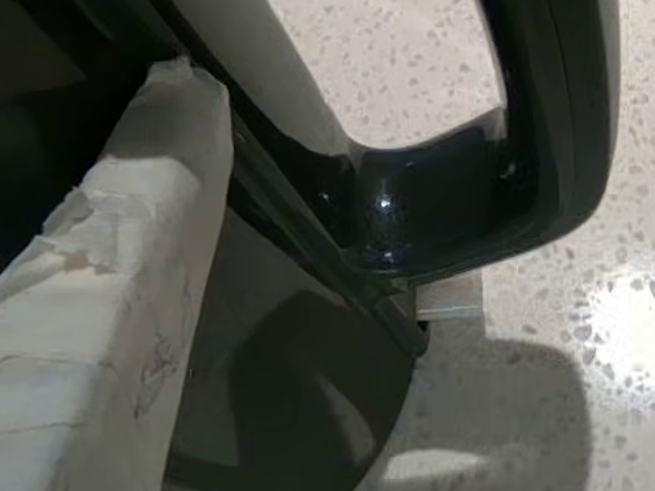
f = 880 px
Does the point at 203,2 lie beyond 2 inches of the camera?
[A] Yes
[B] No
A
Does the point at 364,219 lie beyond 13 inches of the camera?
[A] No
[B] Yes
A
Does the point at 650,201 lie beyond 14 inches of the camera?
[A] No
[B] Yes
A
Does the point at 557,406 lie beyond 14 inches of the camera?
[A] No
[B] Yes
A
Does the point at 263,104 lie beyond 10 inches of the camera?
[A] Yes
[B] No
B
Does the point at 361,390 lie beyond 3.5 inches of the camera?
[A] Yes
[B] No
A
